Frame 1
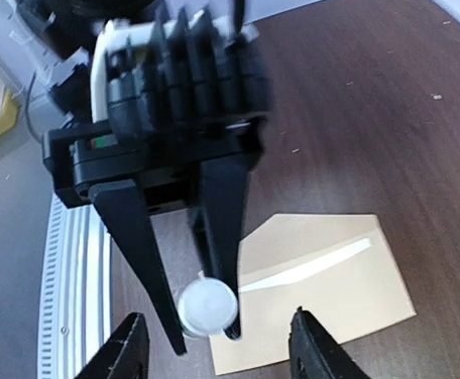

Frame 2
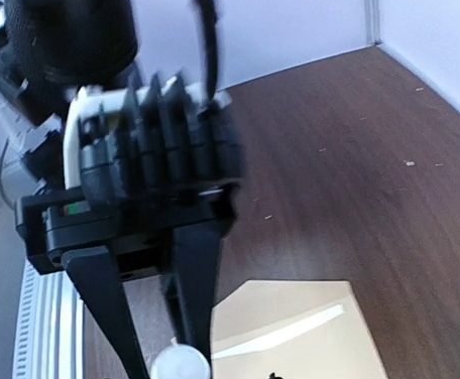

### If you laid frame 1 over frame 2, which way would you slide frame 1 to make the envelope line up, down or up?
down

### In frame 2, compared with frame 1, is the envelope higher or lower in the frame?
lower

